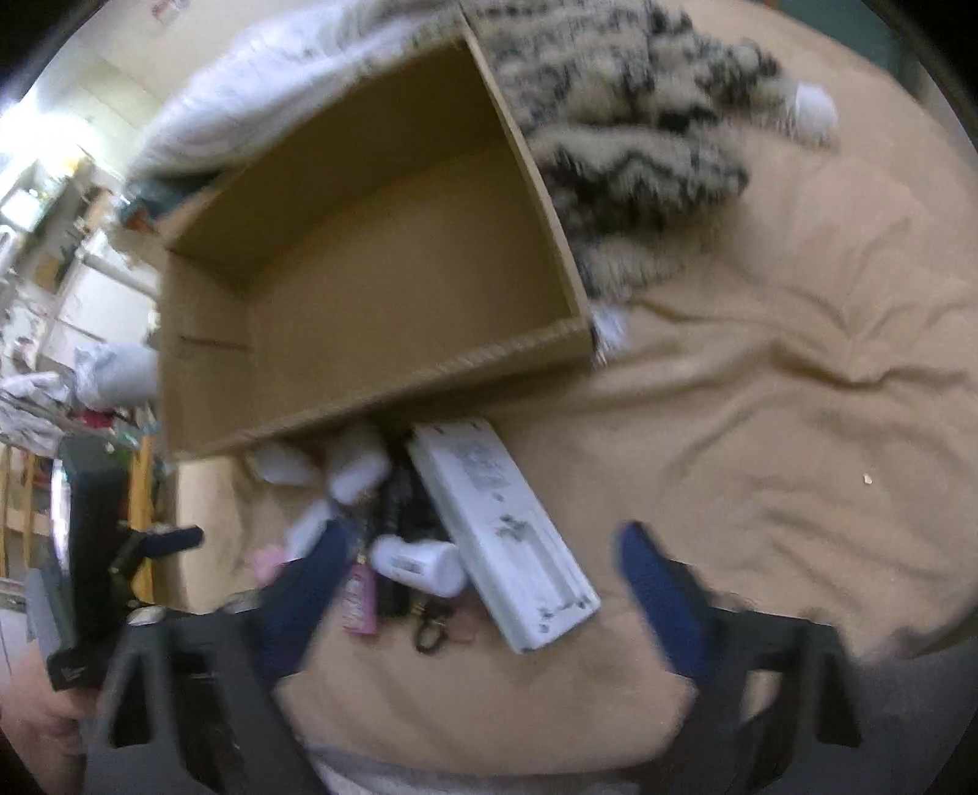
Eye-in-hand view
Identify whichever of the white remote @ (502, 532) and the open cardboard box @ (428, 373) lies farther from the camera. The farther one is the white remote.
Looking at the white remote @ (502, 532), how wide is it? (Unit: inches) Around 1.8 inches, I'd say.
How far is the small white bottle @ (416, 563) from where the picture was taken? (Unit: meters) 0.169 meters from the camera.
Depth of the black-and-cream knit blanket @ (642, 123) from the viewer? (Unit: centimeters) About 16.8 centimeters.
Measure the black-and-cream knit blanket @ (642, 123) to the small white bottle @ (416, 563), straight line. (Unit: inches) Looks like 11.4 inches.
